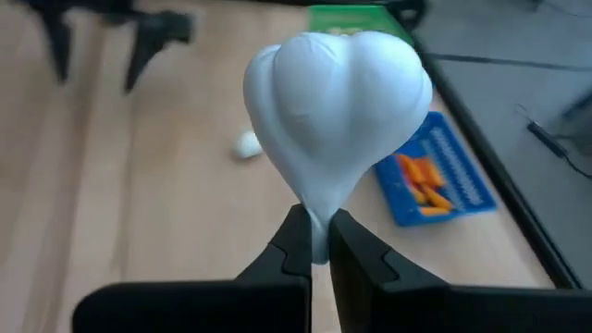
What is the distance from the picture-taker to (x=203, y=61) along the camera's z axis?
443 millimetres

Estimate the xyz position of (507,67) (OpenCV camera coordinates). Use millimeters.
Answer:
(1661, -795, 2362)

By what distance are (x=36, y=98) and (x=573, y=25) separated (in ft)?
14.252

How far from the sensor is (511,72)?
2331 mm

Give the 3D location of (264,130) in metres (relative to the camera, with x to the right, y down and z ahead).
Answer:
(-0.011, -0.012, 0.100)

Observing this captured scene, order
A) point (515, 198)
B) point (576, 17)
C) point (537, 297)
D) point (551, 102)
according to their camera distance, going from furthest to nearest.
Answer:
point (576, 17), point (551, 102), point (515, 198), point (537, 297)

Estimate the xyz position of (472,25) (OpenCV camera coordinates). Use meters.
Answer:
(1.524, -1.239, 2.603)

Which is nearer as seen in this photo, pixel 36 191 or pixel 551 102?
pixel 36 191

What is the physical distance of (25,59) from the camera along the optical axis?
370mm

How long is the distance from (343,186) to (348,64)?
3.9cm

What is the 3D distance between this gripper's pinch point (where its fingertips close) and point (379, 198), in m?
0.294

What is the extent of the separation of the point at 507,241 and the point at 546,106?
2.415 meters

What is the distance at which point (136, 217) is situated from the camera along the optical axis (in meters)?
0.301

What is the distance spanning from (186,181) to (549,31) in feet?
12.609

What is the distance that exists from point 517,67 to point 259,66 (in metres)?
3.015

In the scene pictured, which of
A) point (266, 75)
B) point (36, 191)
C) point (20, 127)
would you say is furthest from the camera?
point (20, 127)

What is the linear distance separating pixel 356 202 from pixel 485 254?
0.582ft

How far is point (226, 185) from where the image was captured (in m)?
0.344

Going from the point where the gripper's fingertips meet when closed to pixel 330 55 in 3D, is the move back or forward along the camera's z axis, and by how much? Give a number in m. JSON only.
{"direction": "back", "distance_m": 0.017}

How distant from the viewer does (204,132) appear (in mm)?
376

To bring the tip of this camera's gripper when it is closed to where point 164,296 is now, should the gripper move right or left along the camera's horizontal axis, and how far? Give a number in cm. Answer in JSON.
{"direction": "left", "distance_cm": 2.6}

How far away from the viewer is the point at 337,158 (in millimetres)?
99

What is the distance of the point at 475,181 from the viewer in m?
0.373

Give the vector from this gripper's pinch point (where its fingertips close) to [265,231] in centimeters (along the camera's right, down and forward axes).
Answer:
(-4.5, 5.0, 21.6)

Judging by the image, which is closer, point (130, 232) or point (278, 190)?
point (130, 232)

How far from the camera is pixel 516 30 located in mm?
2760

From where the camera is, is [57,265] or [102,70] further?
[102,70]
